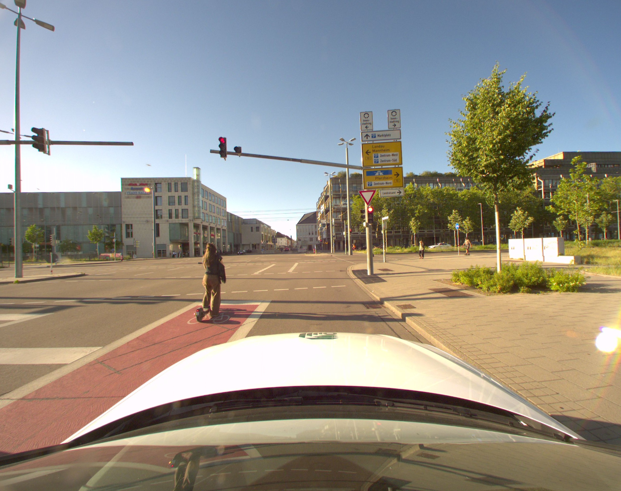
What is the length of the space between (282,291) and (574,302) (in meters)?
7.11

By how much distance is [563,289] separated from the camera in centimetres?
589

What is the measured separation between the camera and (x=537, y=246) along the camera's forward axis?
14393 millimetres

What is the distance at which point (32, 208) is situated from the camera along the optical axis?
58648 millimetres

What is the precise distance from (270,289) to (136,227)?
6920 cm

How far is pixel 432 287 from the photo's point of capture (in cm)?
740

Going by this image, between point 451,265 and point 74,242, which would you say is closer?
point 451,265

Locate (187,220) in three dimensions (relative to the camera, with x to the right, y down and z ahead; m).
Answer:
(-33.78, -6.11, 61.58)

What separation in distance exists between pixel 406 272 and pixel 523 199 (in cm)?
7241

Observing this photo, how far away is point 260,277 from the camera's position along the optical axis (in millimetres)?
11339

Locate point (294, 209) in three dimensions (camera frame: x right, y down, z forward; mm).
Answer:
(-3058, -5037, 34238)

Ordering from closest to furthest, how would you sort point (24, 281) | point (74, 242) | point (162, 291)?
point (162, 291), point (24, 281), point (74, 242)

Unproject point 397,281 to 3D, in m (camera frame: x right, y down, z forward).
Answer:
(3.12, 1.39, 8.82)

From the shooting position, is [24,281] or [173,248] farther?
[173,248]

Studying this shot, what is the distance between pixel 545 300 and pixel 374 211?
58.8 meters

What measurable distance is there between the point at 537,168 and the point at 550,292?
361 centimetres

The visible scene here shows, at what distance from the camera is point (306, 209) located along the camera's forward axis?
113 feet

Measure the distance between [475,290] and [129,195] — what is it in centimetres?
7656

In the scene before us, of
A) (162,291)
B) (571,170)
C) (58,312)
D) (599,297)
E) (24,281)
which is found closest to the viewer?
(599,297)

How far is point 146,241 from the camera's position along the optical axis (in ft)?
199

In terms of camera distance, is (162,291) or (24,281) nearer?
(162,291)

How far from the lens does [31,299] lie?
23.1 feet

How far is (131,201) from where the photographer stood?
60404mm
